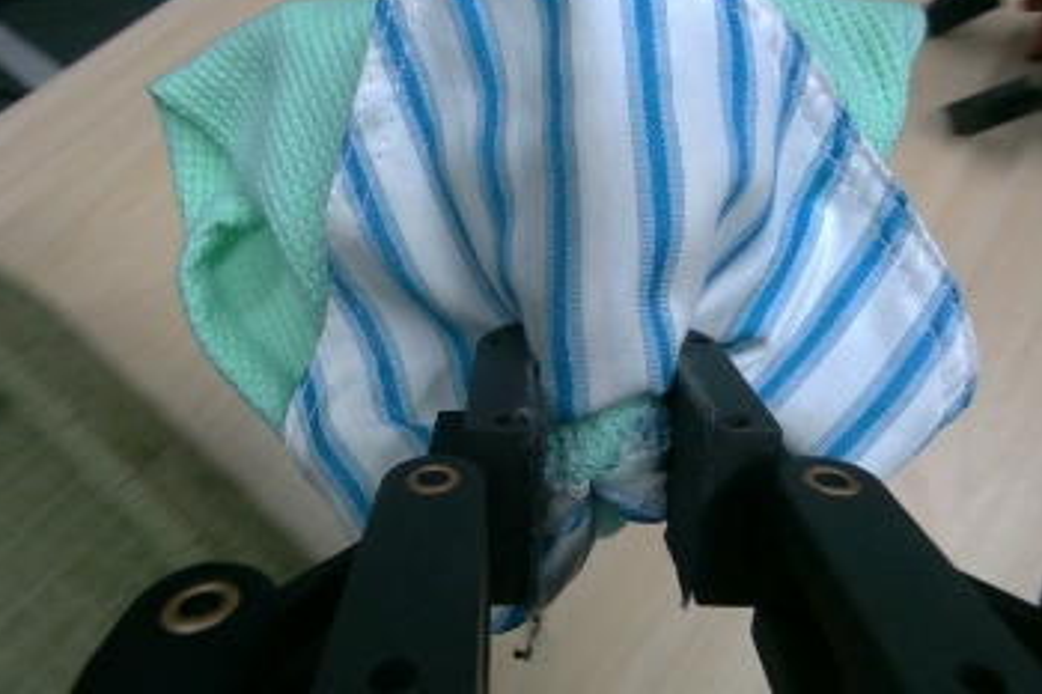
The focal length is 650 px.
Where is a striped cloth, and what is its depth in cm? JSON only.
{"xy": [617, 186], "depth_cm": 8.2}
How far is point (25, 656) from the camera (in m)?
0.246
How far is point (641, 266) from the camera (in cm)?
8.4
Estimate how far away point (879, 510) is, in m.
0.065
